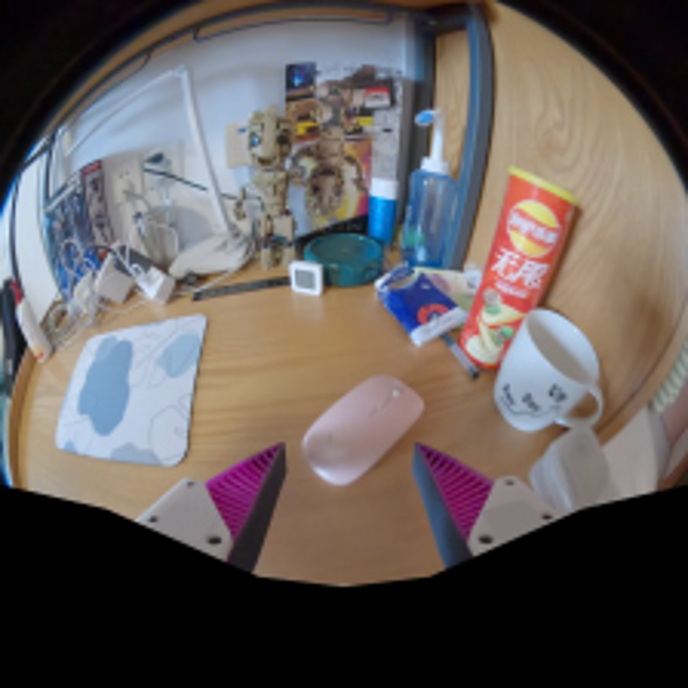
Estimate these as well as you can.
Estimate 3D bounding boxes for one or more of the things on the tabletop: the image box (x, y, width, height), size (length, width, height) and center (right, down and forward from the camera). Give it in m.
pink computer mouse: [301, 375, 123, 110], [0.106, 0.055, 0.025], [0.017, 0.070, 0.215] m

